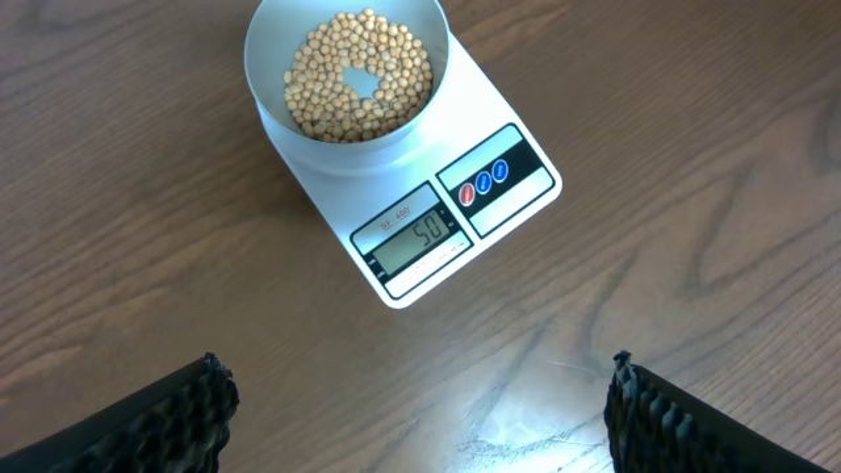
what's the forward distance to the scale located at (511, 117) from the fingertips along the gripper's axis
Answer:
9.4 inches
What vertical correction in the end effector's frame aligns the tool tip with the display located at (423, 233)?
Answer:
2.2 inches down
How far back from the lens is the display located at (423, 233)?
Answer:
11.6 inches
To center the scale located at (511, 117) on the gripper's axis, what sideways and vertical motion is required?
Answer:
2.4 inches right; 0.6 inches up
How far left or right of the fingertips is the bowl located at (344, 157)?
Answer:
1.9 inches left
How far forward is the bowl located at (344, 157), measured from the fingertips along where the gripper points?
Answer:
7.1 inches
